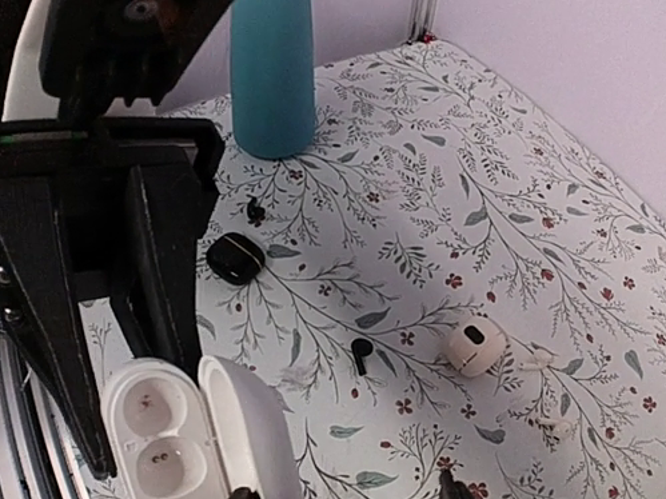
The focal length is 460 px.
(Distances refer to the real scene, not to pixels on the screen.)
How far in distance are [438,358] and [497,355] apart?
5.1 cm

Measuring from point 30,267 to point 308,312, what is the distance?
1.030 feet

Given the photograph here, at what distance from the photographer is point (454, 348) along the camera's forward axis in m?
0.36

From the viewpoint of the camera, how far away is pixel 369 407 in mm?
350

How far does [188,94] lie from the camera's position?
2.034 feet

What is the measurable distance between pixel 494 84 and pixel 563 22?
0.16m

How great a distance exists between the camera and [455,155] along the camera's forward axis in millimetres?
535

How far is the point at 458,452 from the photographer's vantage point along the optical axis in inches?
12.91

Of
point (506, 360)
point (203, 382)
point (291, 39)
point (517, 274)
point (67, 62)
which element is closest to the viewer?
point (67, 62)

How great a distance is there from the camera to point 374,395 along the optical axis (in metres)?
0.36

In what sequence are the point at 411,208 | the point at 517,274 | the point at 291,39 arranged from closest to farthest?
the point at 291,39
the point at 517,274
the point at 411,208

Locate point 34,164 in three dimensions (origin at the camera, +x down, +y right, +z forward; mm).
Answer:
(-24, -82, 106)

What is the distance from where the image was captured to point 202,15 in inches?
3.35

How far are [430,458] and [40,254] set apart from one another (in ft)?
1.04

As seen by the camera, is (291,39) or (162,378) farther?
(291,39)

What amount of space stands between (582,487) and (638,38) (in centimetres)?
50.2

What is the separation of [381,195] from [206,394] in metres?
0.41

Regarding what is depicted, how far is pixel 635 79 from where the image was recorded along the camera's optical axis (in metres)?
0.46

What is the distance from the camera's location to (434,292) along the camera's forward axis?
0.42 m

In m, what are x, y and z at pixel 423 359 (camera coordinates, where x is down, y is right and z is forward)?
(0.094, 0.078, 0.376)

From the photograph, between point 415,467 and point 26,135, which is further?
point 415,467

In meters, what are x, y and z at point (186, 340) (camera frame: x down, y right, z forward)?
(0.024, -0.039, 0.114)
